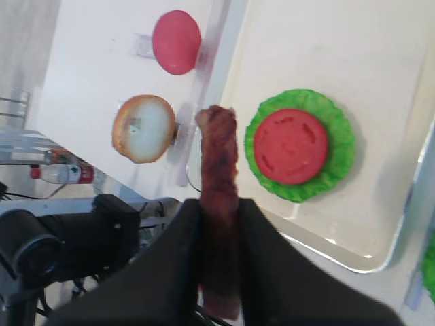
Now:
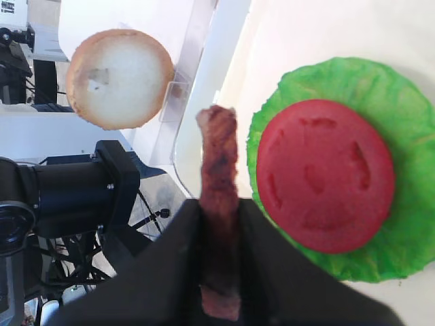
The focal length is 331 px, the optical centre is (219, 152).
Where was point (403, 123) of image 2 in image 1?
[322, 111]
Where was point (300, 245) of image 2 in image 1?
[286, 188]
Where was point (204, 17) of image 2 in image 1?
[201, 84]
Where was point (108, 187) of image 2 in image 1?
[115, 226]
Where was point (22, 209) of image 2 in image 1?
[56, 242]
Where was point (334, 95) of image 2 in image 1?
[288, 107]
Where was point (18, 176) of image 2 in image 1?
[41, 222]
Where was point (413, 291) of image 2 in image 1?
[346, 195]
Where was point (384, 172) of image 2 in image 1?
[320, 132]
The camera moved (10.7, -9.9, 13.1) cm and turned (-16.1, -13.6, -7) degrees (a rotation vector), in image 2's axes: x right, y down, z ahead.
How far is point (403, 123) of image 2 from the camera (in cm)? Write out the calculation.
Match in image 1: (322, 111)
Lens distortion: small
With the camera's turn undone = (322, 111) rotated by (16.1, 13.6, 7) degrees = (442, 20)
Parallax in y = 20 - 123 = -103 px
Pixels from centre = 20 - 152 = -132 px
Depth = (focal length × move down - pixels from centre × move ahead) / parallax = (331 × (-9.9) - (-132) × 13.1) / (-103) = (-3276.9 - (-1729.2)) / (-103) = -1547.7 / (-103) = 15.0 cm
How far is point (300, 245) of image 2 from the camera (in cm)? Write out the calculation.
Match in image 1: (286, 188)
Lens distortion: small
With the camera's turn undone = (286, 188) rotated by (16.1, 13.6, 7) degrees = (375, 107)
Parallax in y = 107 - 245 = -138 px
Pixels from centre = 107 - 152 = -45 px
Depth = (focal length × move down - pixels from centre × move ahead) / parallax = (331 × (-9.9) - (-45) × 13.1) / (-138) = (-3276.9 - (-589.5)) / (-138) = -2687.4 / (-138) = 19.5 cm
